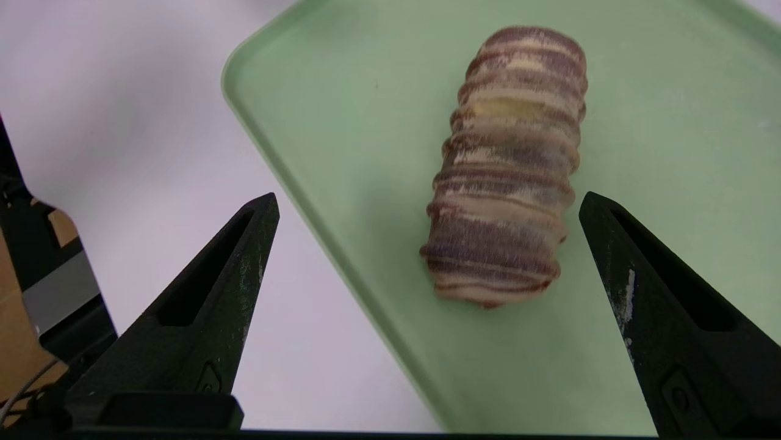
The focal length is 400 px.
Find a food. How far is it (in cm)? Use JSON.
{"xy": [503, 190], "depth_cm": 18.2}
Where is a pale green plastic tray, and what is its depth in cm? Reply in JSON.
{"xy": [343, 78], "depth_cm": 26.9}
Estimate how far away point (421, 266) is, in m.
0.223
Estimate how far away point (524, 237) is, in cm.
17.7
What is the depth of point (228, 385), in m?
0.084
